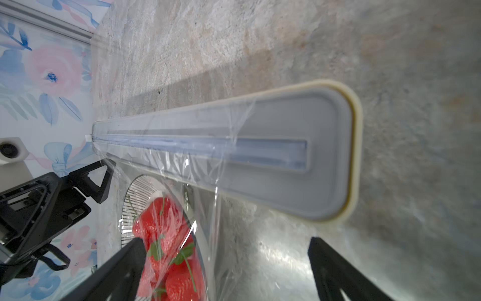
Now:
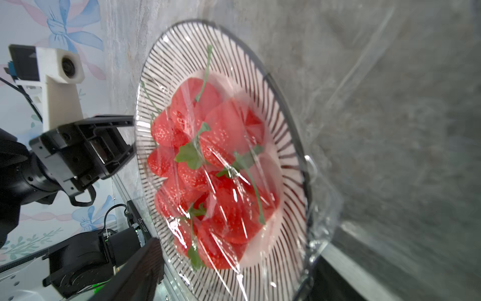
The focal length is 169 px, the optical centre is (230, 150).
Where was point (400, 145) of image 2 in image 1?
[229, 249]
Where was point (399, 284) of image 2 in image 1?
out of view
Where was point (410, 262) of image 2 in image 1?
out of view
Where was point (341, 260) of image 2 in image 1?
out of view
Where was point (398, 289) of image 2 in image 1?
out of view
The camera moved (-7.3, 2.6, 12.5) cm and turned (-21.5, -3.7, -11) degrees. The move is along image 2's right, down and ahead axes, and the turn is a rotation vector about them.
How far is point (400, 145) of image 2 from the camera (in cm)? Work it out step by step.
Same point in image 1: (229, 249)
Lens distortion: small, but non-square pixels can throw off triangulation
Depth ≈ 7.2 cm
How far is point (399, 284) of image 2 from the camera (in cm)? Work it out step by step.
Same point in image 1: out of view, so can't triangulate
Depth ≈ 7.9 cm
